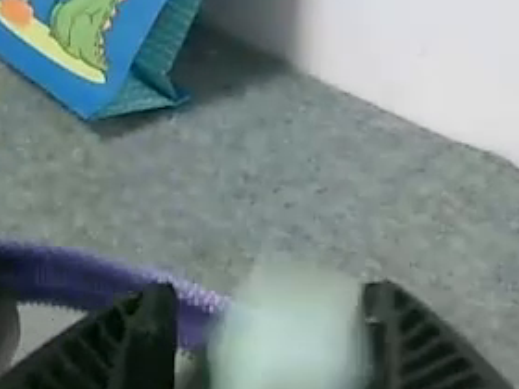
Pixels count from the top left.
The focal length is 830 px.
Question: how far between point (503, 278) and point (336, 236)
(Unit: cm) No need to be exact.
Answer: 9 cm

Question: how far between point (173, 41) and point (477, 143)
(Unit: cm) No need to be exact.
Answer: 21 cm

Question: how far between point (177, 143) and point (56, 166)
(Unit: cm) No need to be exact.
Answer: 8 cm

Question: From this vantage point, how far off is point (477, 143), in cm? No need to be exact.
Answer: 53 cm

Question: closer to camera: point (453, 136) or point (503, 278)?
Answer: point (503, 278)

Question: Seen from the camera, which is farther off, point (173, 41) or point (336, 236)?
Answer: point (173, 41)

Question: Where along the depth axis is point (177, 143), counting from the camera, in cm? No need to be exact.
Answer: 54 cm

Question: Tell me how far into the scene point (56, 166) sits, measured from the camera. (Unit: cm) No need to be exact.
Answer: 52 cm

